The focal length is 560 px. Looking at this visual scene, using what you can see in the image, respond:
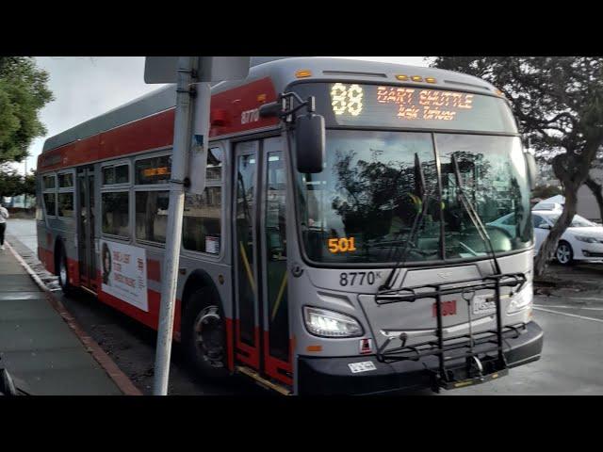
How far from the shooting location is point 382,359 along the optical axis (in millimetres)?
4188

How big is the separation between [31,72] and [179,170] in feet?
43.9

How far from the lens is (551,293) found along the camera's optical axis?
11172 millimetres

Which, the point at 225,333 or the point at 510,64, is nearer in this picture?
the point at 225,333

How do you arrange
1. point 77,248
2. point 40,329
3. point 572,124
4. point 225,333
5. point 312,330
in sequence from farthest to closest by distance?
point 572,124
point 77,248
point 40,329
point 225,333
point 312,330

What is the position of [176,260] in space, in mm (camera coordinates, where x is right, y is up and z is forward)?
(-771, -212, 3449)

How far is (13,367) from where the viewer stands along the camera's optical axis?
21.2 feet

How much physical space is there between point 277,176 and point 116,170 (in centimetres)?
440

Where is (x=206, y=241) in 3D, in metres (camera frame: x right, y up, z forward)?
(-0.97, -0.16, 5.72)

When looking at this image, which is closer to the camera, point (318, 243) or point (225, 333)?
point (318, 243)

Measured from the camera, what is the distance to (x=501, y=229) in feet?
16.3

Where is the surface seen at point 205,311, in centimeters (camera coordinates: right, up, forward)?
(-99, -88, 579)

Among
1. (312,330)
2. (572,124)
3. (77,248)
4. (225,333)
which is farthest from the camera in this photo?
(572,124)

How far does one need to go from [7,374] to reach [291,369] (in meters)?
2.03

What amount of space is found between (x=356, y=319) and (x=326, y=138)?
1.40 m

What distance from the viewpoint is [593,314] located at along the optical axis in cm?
927

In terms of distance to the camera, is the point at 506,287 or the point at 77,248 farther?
the point at 77,248

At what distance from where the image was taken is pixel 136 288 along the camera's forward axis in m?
7.51

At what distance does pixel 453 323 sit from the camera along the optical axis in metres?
4.53

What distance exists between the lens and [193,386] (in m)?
5.88

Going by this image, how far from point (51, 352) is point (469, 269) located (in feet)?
17.4

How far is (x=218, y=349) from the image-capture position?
573 cm

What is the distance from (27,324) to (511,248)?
718 centimetres
